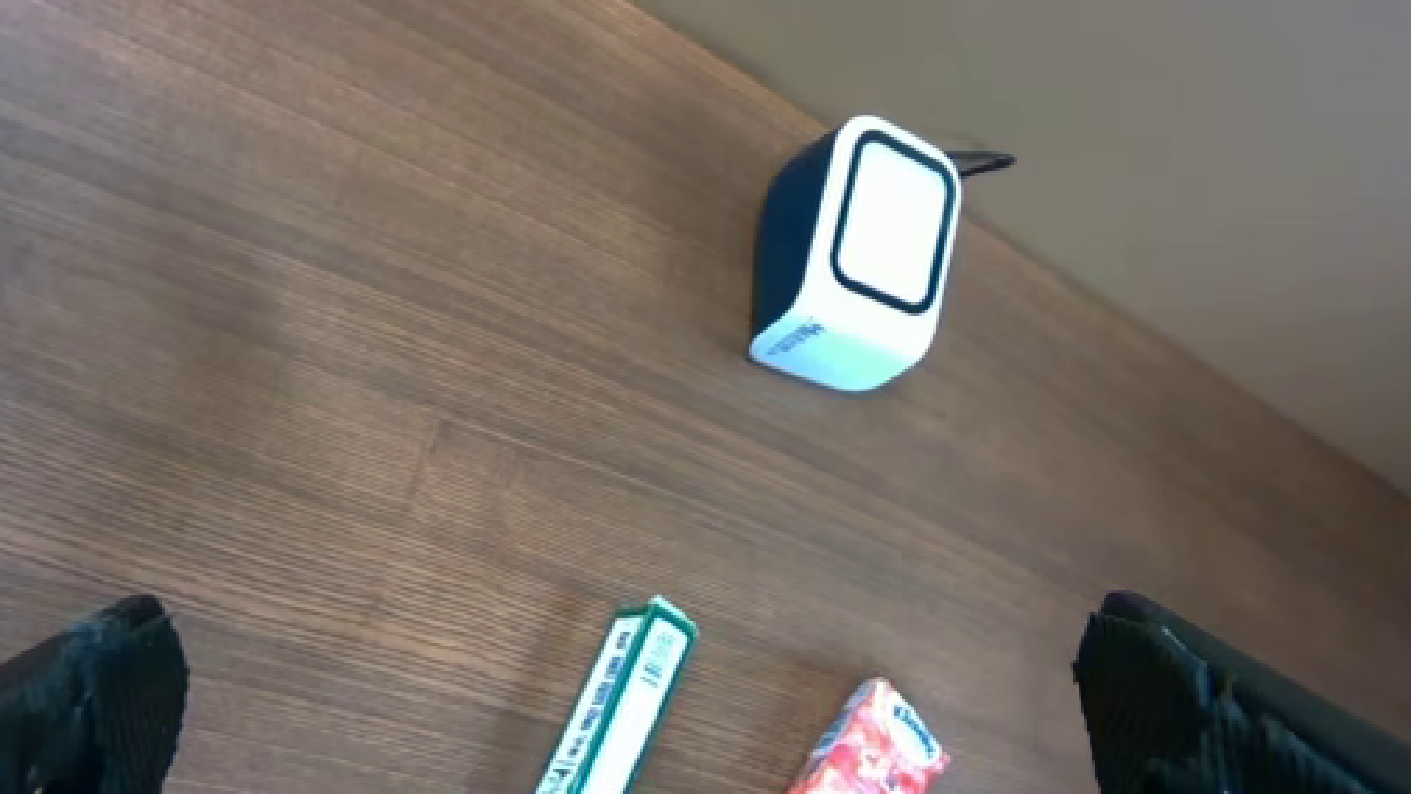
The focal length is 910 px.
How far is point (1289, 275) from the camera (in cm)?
62.9
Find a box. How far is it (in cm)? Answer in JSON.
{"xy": [630, 683], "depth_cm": 35.4}
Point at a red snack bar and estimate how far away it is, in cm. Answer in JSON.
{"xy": [878, 759], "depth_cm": 40.9}
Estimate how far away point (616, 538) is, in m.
0.408
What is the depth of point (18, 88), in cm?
34.3
